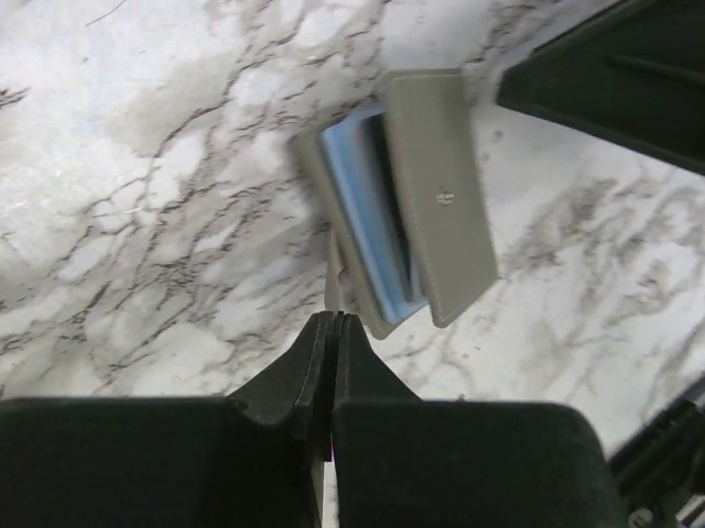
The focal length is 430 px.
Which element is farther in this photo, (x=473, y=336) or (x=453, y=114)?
(x=473, y=336)

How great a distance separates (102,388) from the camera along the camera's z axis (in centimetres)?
18.2

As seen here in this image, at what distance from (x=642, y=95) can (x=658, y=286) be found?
228 millimetres

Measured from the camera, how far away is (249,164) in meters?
0.184

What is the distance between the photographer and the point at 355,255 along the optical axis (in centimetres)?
19.2

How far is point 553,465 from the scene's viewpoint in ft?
0.101

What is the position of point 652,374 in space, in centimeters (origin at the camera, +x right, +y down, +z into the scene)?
(23.3, 8.3, 33.5)

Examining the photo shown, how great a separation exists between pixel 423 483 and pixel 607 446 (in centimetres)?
37.9

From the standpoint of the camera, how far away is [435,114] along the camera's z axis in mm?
179

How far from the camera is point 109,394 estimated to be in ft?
0.601

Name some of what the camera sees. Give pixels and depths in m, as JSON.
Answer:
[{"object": "credit cards", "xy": [365, 209], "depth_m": 0.185}, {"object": "half-open card holder", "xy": [434, 204], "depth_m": 0.181}]

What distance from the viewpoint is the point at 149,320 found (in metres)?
0.183

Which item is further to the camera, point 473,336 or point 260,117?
point 473,336

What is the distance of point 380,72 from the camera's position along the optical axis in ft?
0.647

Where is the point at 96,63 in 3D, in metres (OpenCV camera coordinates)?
(-0.095, -0.075, 0.156)

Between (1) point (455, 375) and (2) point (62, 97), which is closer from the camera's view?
(2) point (62, 97)

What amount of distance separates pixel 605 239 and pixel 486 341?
108mm

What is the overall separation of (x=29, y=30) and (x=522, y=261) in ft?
0.820
